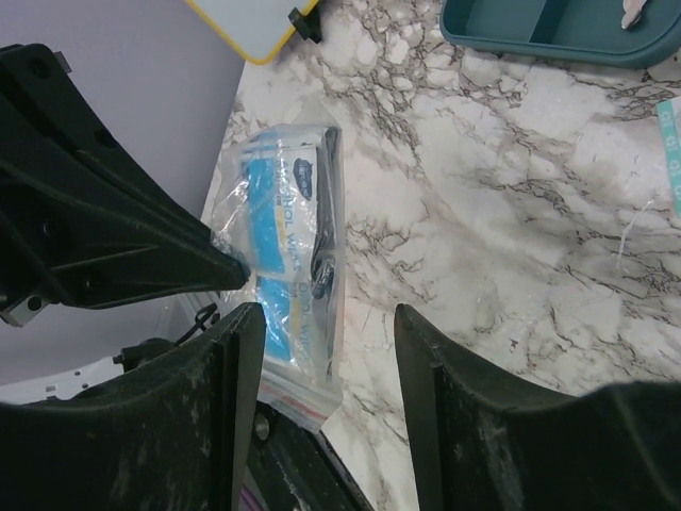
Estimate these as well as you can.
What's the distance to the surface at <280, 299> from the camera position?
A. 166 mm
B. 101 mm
A. 166 mm
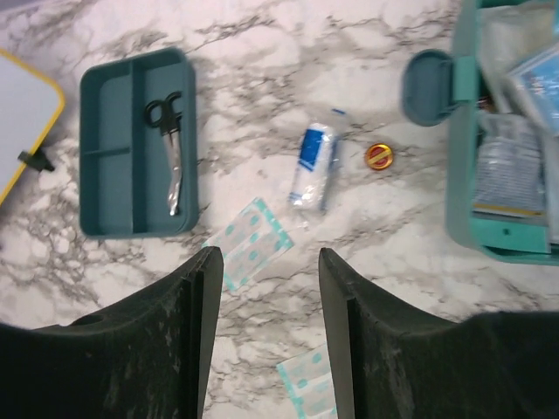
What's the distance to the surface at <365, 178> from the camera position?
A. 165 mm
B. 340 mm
B. 340 mm
